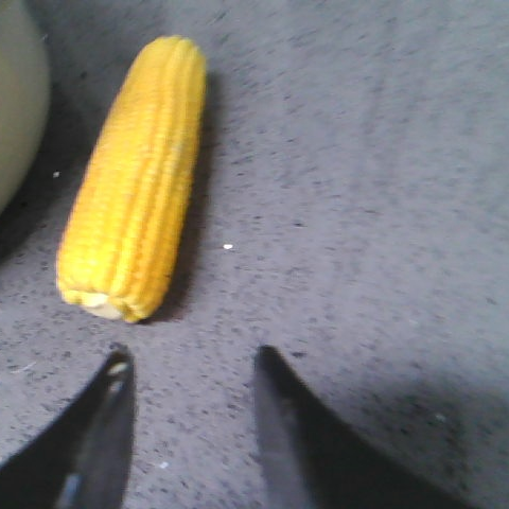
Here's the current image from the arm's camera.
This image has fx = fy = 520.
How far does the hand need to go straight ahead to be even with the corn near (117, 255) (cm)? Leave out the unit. 10
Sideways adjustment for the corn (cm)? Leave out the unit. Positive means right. -3
